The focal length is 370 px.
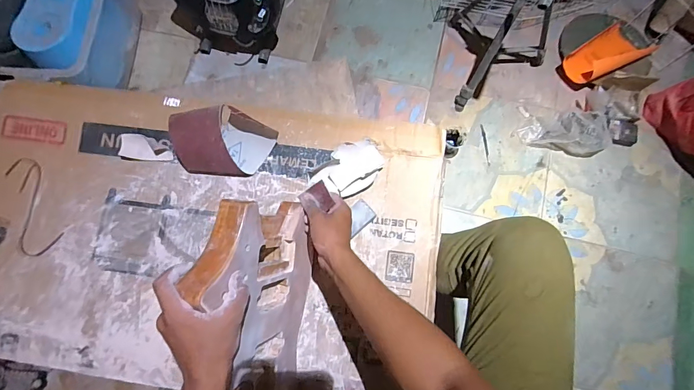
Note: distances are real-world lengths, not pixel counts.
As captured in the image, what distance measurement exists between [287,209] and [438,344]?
31.1 centimetres

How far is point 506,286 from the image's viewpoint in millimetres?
496

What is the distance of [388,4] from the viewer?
4.194 ft

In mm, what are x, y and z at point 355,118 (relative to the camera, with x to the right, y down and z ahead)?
(18, -153, 750)

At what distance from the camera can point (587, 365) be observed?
1.056 metres

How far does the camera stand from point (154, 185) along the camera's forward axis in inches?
28.33

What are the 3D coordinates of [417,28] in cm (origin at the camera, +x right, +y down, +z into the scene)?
(23.5, -55.9, 125.3)

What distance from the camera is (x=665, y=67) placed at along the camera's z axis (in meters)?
1.187

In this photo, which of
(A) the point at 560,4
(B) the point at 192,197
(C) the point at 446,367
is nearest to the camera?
(C) the point at 446,367

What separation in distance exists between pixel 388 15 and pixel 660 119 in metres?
0.896

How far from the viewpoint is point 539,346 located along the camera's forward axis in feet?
1.522

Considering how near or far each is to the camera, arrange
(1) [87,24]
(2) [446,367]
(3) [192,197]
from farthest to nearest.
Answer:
(1) [87,24] > (3) [192,197] > (2) [446,367]

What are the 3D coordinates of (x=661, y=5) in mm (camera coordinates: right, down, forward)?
(972, -585, 1155)

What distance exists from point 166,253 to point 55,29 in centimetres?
80.9

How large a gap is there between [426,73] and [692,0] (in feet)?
2.503

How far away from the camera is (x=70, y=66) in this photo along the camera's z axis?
100.1 cm

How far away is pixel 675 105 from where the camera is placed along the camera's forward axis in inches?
41.61

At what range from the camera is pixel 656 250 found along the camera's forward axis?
3.516 ft

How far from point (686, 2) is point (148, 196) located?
1522 mm

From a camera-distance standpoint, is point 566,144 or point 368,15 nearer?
point 566,144

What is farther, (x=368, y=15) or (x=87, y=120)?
(x=368, y=15)

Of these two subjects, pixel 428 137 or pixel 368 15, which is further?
pixel 368 15

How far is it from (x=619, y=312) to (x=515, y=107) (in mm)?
653
